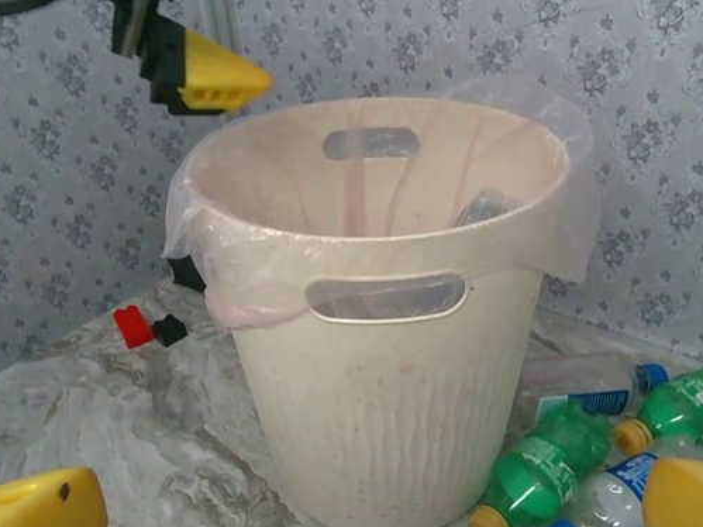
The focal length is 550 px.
Does the green bottle at (543, 472) fall inside the left half of the frame?
no
If the gripper moved sideways into the green bottle at (543, 472), which side of the gripper, right or left, would trail behind the contact, as the camera sees it?
left
